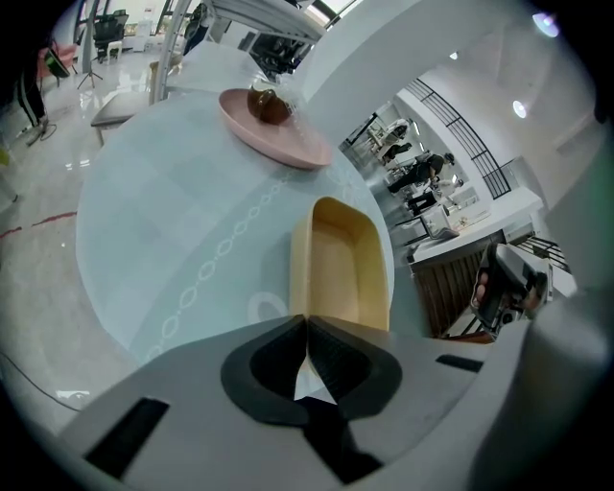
Locate any container with one point. Write missing for anything that's not in the picture. (340, 268)
Checking: how far is point (400, 326) from my camera right now? about 124.0 centimeters
Point (320, 161) is how far from the camera? about 27.8 centimeters
